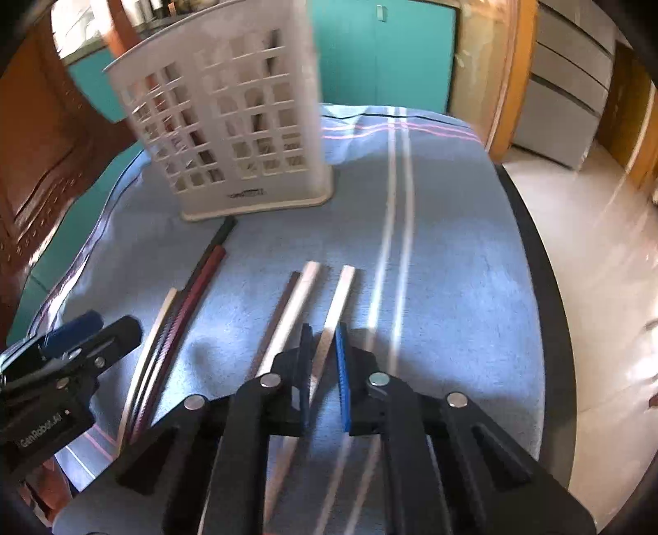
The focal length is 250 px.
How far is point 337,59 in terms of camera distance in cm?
104.5

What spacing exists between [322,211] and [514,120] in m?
1.18

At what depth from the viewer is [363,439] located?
0.10 meters

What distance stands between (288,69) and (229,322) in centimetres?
14.8

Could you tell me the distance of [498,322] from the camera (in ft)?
0.36

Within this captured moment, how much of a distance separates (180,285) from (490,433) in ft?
0.61

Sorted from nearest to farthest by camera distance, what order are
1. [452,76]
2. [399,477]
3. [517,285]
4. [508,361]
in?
[399,477] < [508,361] < [517,285] < [452,76]

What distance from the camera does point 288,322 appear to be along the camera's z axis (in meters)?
0.13

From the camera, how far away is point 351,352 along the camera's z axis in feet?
0.32

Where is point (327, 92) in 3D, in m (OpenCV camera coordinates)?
(0.015, -1.034, 1.241)

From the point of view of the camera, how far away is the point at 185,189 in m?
0.17

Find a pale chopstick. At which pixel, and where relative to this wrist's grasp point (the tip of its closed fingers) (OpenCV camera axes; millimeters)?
(335, 313), offset (4, -12, 4)

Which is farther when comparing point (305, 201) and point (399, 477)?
point (305, 201)

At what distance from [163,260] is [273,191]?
4.10 inches

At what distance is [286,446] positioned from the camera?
9.6cm

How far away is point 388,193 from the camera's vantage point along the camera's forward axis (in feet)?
0.59

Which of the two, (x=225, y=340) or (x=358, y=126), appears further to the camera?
(x=358, y=126)

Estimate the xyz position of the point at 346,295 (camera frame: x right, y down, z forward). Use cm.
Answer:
(1.2, 1.6, 14.0)
